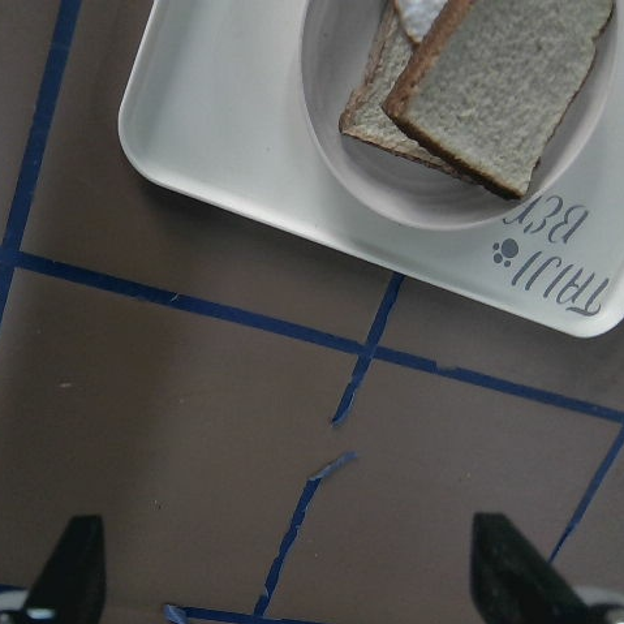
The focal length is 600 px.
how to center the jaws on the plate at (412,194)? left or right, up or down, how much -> right by 10.4 centimetres, up by 11.1 centimetres
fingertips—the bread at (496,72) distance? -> 25.8 centimetres
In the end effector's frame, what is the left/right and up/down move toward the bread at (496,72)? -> right by 11.9 centimetres, up by 16.4 centimetres
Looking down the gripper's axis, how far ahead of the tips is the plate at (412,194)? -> 24.9 centimetres
